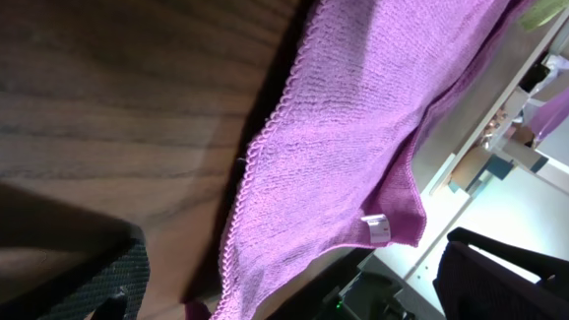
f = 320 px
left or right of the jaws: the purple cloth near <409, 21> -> Right
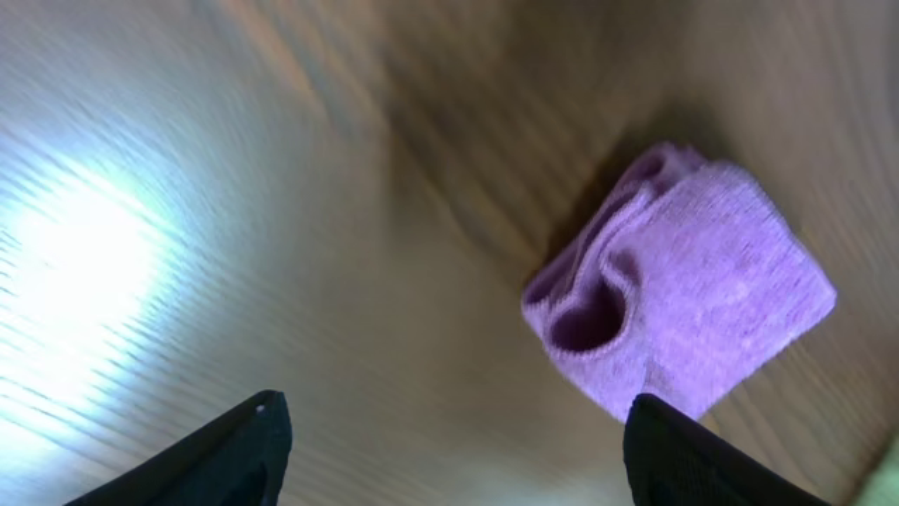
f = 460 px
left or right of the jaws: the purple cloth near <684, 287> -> Right
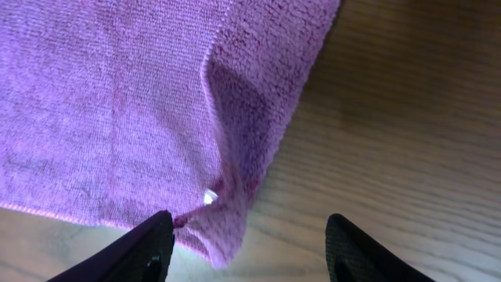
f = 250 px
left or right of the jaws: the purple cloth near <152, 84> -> Left
